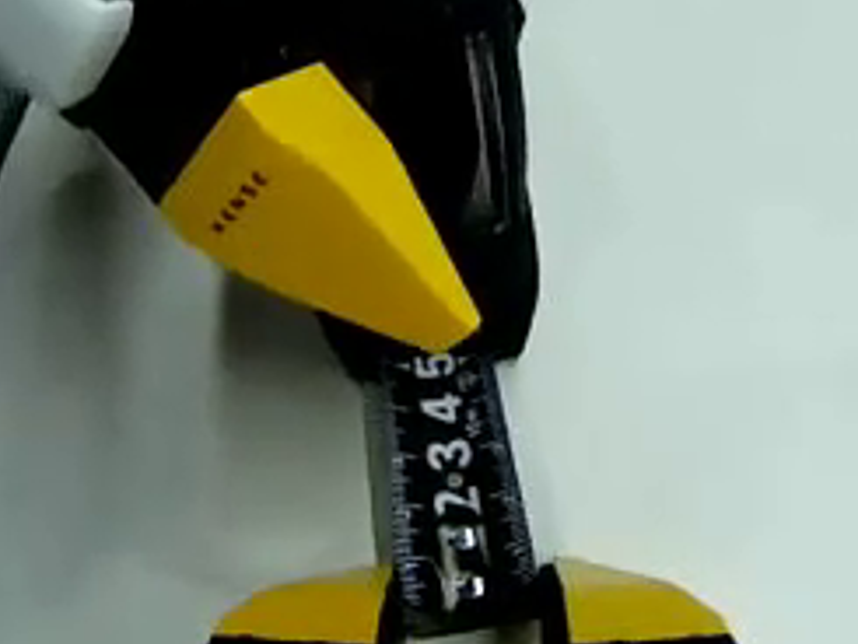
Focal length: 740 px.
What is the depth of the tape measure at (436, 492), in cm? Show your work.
True size: about 2.3 cm
Edges: (384, 503), (514, 477)
Apparent size = sqrt((514 - 384)^2 + (503 - 477)^2) = 133 px
Distance from the camera = focal length * true size / apparent size = 740 * 2.3 / 133 = 12.8 cm
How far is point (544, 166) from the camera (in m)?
0.192
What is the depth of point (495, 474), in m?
0.124
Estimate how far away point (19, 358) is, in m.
0.162
